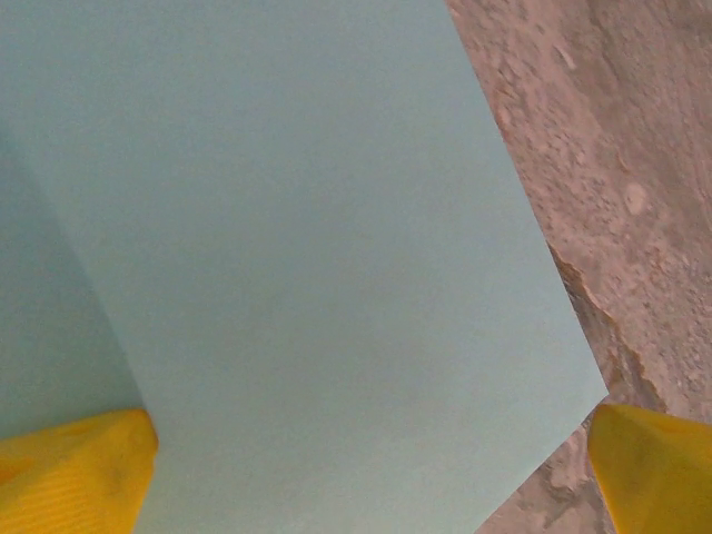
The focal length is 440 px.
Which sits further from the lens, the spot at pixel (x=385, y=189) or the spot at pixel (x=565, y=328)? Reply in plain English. The spot at pixel (x=565, y=328) is farther.
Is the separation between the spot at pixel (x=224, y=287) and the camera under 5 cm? No
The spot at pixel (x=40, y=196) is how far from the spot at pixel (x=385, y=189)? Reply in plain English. Around 7.6 cm, point to point.
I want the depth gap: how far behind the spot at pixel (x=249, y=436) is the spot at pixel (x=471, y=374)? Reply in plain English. Around 2.5 cm deeper.
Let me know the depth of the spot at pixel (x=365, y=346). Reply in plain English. 11.8 cm.
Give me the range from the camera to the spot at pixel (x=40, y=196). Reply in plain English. About 8.5 cm.
